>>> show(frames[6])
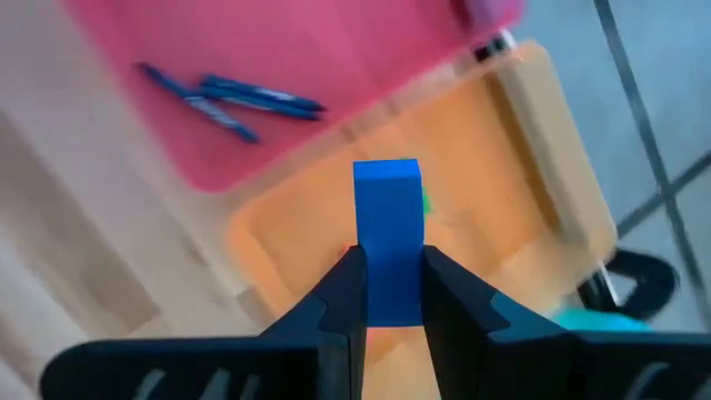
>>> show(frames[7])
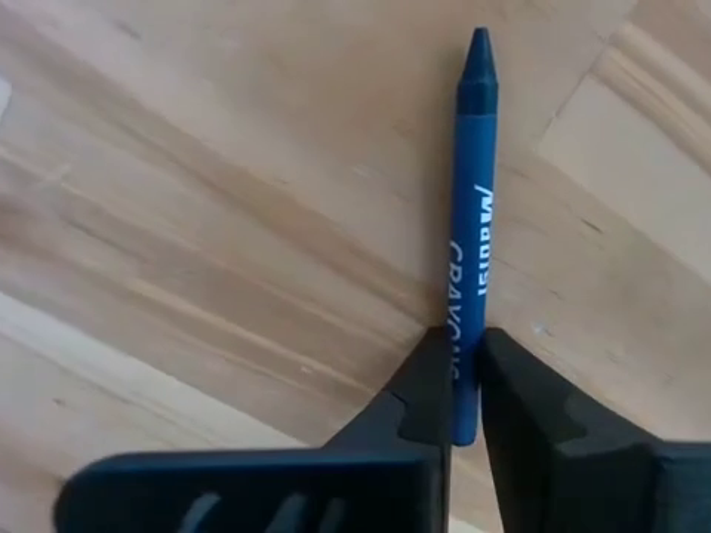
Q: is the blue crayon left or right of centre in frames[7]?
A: right
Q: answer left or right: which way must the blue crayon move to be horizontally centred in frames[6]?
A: right
